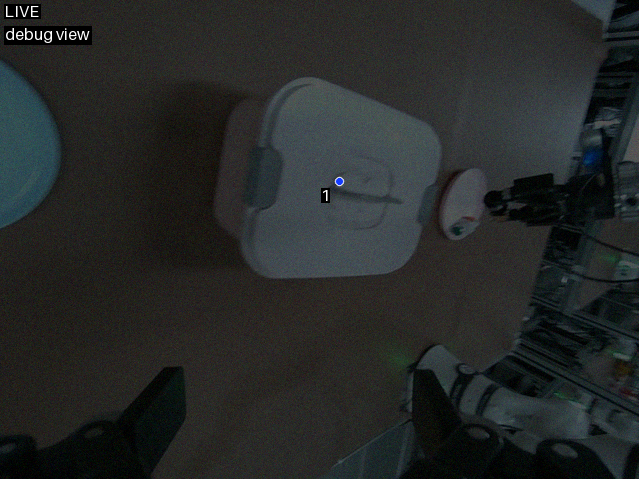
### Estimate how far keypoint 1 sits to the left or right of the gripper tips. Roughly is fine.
right: 0.03 m

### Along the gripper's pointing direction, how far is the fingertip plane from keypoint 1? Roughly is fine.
around 0.34 m

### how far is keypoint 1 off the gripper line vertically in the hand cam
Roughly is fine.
up: 0.11 m

